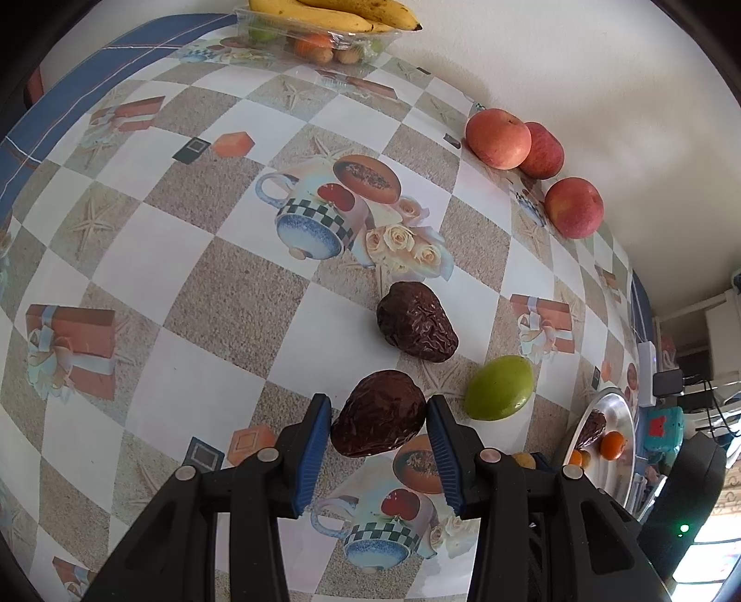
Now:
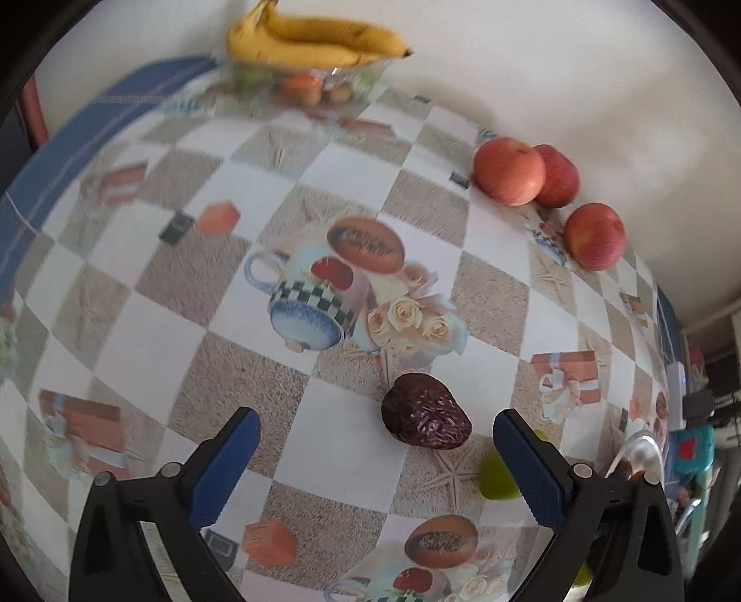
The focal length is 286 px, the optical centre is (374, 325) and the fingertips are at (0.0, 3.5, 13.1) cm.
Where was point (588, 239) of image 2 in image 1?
[568, 207]
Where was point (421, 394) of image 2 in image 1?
[416, 294]
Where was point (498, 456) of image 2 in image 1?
[480, 380]
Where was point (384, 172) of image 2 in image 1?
[386, 124]
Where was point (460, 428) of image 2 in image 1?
[448, 338]
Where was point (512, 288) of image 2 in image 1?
[495, 234]
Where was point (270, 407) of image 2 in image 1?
[270, 307]
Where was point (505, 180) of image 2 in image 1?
[494, 145]
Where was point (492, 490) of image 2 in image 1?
[476, 411]
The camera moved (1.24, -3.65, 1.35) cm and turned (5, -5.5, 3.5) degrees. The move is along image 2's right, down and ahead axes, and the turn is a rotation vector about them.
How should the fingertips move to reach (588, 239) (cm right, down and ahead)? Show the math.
Same point in image 1: (568, 207)
Lens distortion: too large to triangulate
Depth by eye ≈ 22.2 cm
Right of the camera ≈ 22.0 cm
Down from the camera ≈ -8.8 cm
Offset = (right, down, depth) − fingertips = (22.0, -8.8, 22.2) − (0.0, 3.5, 13.1) = (22.0, -12.3, 9.1) cm
If I closed now, would that point be between the fingertips? no
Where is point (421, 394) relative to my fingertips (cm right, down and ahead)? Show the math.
Same point in image 1: (416, 294)
Lens distortion: small
Corrected for the turn = (416, 294) rotated by (-5, 5.5, -3.5) degrees = (443, 315)
Disparity in y = 315 − 394 = -79 px
Pixels from centre = 315 − 325 = -10 px
Depth = (focal length × move down − pixels from centre × move ahead) ÷ disparity = (286 × (-3.65) − (-10) × 1.35) ÷ (-79) = (-1043.9 − (-13.5)) ÷ (-79) = -1030.4 ÷ (-79) = 13.0 cm
Right of the camera = (x − centre x) × depth ÷ focal length = (421 − 374) × 13.0 ÷ 286 = 2.1 cm
Down from the camera = (y − centre y) × depth ÷ focal length = (394 − 325) × 13.0 ÷ 286 = 3.1 cm
Offset = (right, down, depth) − fingertips = (2.1, 3.1, 13.0) − (0.0, 3.5, 13.1) = (2.1, -0.4, -0.1) cm
If I closed now, would that point be between the fingertips? maybe
